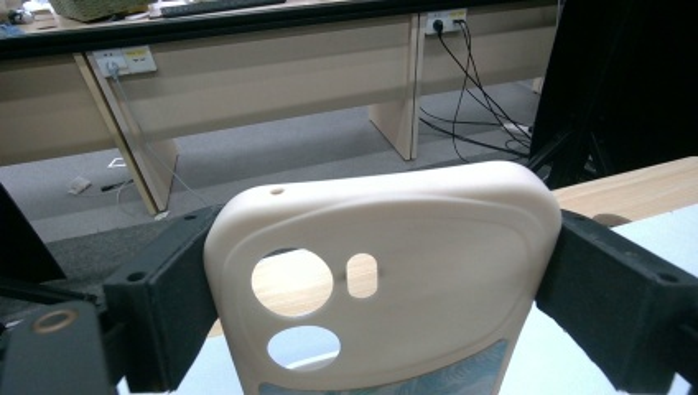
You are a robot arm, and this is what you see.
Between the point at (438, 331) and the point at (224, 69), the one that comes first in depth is the point at (438, 331).
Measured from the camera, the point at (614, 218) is 0.426 m away.
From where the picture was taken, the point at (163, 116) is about 1.398 m away.
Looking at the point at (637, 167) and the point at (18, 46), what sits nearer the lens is the point at (18, 46).
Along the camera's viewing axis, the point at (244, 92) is 1.444 m out.
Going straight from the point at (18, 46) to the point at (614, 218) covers 1.235 m.
